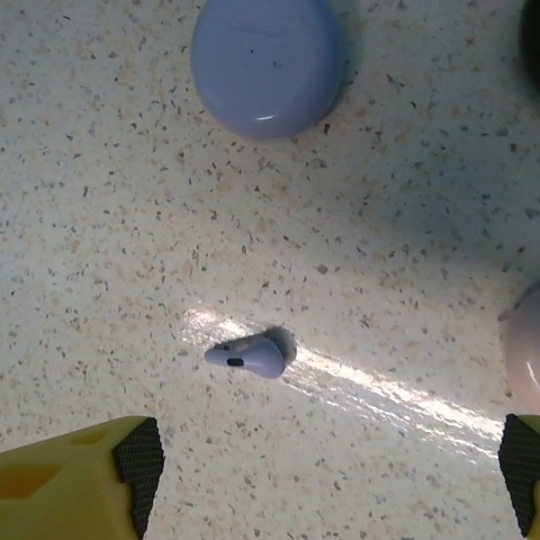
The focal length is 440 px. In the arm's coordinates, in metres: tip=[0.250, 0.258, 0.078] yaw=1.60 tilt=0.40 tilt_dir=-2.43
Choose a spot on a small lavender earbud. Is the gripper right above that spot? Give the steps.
Small lavender earbud: pixel (262, 359)
Where the gripper would land: (377, 342)
Error right in the image ≈ -0.039 m
Error up in the image ≈ -0.005 m
Image right, in the arm's axes = (cos(yaw), sin(yaw)) = (cos(1.60), sin(1.60)) = (-0.029, 1.000)
Image up, in the arm's axes = (-sin(yaw), cos(yaw)) = (-1.000, -0.029)
Move = error right × image right + error up × image up = -0.039 × (-0.029, 1.000) + (-0.005) × (-1.000, -0.029) = (0.006, -0.039) m
Goal = tip + move = (0.250, 0.258) + (0.006, -0.039) = (0.256, 0.219) m
Distance to move = √(0.006² + (-0.039)²) = 0.039 m
Lined up (within 0.02 m)? 0.039 ≥ 0.02, so no
